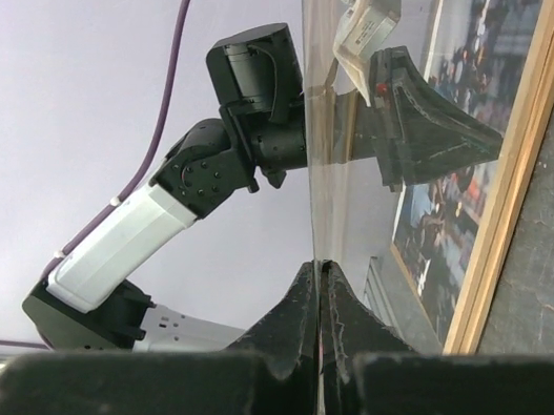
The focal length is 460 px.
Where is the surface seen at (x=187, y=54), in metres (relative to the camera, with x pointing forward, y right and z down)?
(0.760, -0.142, -0.248)

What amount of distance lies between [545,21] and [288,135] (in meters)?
0.21

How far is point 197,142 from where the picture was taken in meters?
0.40

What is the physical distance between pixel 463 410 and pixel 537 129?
349 mm

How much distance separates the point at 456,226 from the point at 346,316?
0.40m

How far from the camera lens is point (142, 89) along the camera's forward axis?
783 millimetres

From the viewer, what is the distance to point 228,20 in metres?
0.74

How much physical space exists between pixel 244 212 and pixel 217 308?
210mm

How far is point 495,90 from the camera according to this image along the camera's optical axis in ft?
1.31

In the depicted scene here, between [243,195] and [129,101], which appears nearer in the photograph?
[129,101]

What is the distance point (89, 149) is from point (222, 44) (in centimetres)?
53.6

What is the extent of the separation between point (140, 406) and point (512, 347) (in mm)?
372

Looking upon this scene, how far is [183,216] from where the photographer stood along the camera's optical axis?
1.393ft

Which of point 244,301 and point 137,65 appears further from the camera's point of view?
point 244,301

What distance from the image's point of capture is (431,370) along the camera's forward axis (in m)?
0.03

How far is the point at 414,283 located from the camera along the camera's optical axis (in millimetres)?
568

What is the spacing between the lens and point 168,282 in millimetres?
901

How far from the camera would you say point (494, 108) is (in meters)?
0.40

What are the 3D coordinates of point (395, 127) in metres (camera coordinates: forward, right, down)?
(0.365, 0.098, -0.065)

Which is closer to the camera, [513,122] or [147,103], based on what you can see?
[513,122]

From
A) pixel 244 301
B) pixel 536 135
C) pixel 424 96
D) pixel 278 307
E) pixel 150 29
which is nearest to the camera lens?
pixel 278 307

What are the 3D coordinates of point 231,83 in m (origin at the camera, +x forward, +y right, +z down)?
(0.364, -0.034, -0.097)

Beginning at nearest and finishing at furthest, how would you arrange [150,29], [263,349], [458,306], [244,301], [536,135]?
[263,349] < [536,135] < [458,306] < [150,29] < [244,301]
